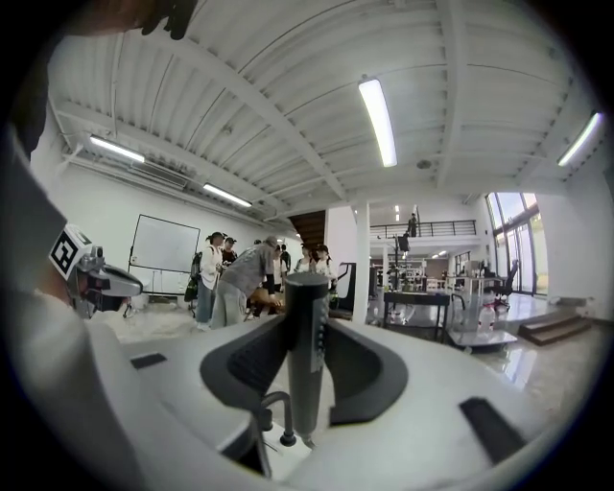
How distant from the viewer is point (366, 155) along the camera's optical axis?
1.96m

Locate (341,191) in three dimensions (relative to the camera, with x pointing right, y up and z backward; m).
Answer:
(0.716, 1.094, -2.890)

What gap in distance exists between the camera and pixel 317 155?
2.06 meters

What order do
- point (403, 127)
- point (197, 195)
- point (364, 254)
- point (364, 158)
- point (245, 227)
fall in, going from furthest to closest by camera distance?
point (245, 227) → point (197, 195) → point (364, 254) → point (364, 158) → point (403, 127)

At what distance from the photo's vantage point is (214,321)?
50.33 inches

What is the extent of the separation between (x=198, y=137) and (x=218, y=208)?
215.0 centimetres

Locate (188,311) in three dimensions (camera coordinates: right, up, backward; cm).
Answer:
(-242.6, -139.3, -230.6)

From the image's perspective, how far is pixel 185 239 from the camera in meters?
2.30

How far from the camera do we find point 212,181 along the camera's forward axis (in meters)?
2.83

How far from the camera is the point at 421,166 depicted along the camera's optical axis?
1.47 m

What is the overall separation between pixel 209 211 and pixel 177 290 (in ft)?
7.12

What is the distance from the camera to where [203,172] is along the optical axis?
2.21m

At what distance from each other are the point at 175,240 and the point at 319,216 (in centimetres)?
352.7

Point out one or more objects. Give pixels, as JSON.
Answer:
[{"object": "thin hose", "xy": [286, 410]}]

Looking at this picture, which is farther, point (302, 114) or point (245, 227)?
point (245, 227)

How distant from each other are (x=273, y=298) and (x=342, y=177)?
8.009 ft

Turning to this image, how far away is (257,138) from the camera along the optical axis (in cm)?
178.3

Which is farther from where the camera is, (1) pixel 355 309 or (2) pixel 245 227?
(2) pixel 245 227
